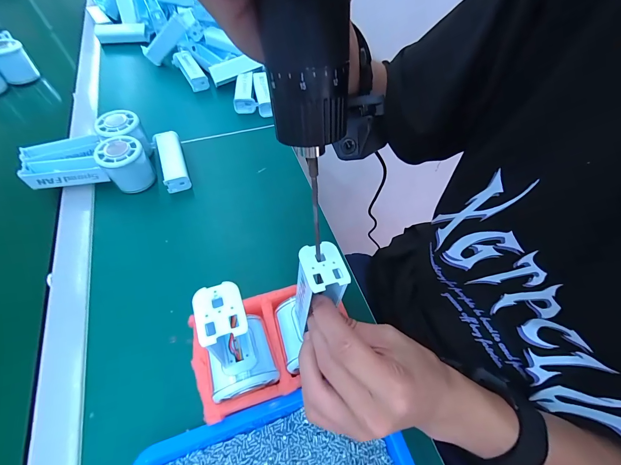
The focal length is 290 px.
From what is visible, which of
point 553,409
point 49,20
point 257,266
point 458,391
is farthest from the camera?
point 49,20

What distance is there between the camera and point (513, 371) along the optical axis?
0.936ft

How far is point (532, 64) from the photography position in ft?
0.623

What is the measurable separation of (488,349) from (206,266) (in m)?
0.380

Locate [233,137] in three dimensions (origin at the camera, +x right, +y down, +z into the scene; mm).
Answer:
(-129, -160, 493)

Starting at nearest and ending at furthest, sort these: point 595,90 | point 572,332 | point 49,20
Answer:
point 595,90, point 572,332, point 49,20

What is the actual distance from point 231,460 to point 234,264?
0.256 meters

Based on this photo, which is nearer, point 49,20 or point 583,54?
point 583,54

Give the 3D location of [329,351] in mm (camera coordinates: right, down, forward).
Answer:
(12, 75, 184)

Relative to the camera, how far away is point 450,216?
11.24 inches

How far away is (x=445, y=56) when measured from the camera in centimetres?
24.1

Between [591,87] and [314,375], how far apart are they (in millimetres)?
240

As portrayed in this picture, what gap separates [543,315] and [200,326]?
0.273 m

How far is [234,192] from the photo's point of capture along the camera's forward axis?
0.463m

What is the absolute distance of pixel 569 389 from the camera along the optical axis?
0.249 metres

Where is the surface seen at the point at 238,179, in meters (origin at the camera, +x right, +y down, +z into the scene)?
(-0.115, -0.084, 0.463)

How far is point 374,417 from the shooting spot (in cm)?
16.6

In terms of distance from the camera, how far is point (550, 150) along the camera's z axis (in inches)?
7.78

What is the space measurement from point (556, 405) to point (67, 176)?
60.2cm

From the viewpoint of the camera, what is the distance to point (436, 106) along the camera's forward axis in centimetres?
25.0

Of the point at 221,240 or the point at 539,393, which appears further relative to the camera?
the point at 221,240

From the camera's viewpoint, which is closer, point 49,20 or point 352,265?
point 352,265

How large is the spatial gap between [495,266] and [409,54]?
208 millimetres
